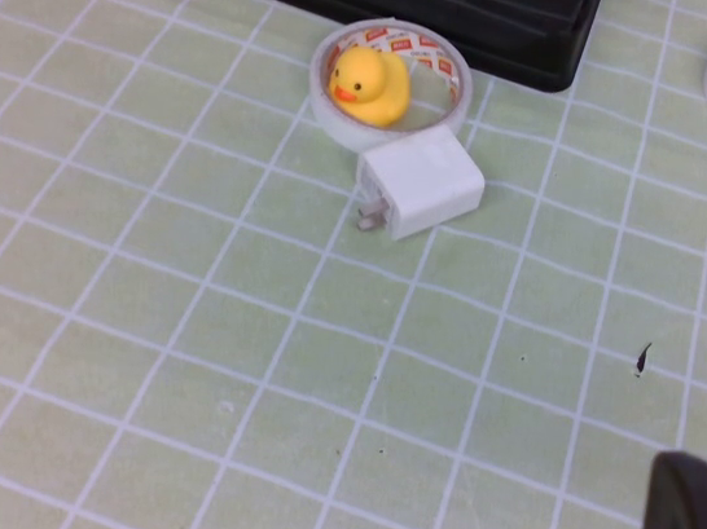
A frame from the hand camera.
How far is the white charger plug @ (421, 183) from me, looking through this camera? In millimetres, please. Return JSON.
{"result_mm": 399}
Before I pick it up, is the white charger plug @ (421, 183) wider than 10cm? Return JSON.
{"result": false}
